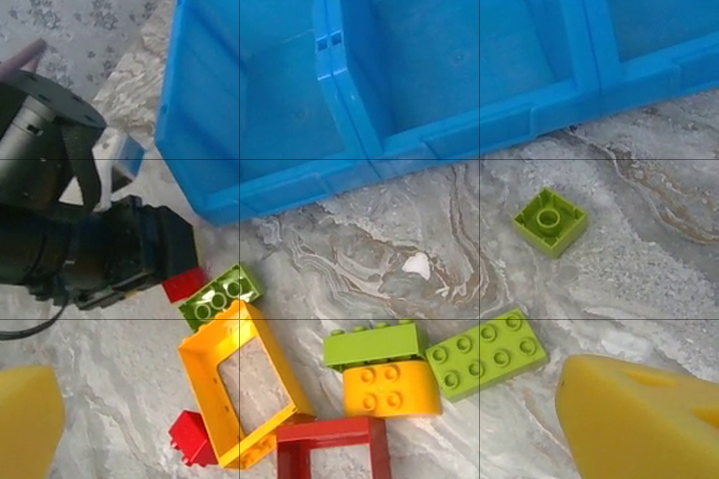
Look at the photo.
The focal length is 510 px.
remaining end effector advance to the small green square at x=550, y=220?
21.7 centimeters

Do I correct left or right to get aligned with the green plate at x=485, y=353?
right

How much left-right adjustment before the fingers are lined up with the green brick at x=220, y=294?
6.7 centimeters to the left

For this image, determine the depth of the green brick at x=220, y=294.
40.6 centimeters

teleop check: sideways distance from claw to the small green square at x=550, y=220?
15.8 centimeters to the right

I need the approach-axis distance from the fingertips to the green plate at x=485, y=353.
16.2 centimeters

